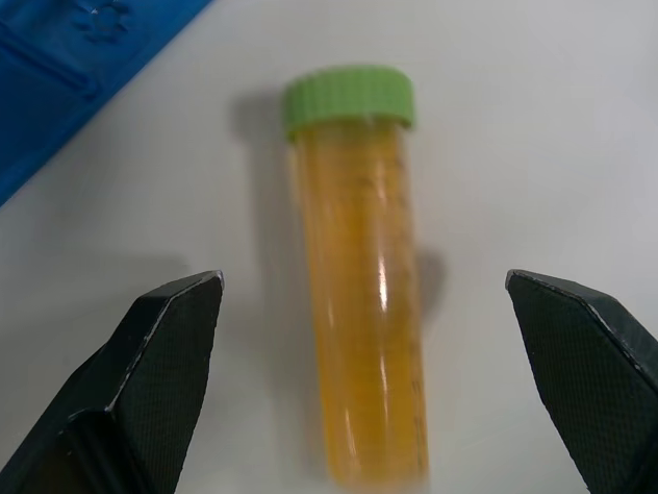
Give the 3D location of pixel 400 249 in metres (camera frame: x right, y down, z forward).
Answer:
(0.019, 0.001, 0.111)

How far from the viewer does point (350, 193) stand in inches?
4.25

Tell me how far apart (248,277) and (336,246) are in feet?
0.105

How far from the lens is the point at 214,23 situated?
131 millimetres

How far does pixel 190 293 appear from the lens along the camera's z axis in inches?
3.23

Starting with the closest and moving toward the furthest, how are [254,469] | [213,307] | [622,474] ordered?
[622,474], [213,307], [254,469]

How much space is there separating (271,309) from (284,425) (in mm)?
35

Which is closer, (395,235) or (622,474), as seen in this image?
(622,474)

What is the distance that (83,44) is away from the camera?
0.112 m

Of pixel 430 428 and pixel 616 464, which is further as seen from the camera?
pixel 430 428

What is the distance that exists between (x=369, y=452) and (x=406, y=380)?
22 millimetres

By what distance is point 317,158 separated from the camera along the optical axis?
0.362 ft

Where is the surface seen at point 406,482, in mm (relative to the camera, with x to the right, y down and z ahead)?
(21, 64, 111)

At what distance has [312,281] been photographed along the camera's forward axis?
118mm

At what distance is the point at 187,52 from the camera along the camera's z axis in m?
0.131

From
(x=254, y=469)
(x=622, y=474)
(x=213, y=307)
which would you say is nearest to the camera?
(x=622, y=474)

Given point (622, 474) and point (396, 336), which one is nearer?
point (622, 474)

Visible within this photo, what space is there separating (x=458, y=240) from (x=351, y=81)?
56 millimetres

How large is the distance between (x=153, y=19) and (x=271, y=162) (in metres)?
0.054

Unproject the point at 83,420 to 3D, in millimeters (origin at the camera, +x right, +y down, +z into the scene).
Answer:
(-33, 23, 55)

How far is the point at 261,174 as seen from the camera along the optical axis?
0.128 metres

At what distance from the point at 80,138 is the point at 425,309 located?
0.122 metres

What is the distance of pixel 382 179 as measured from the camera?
0.354 feet
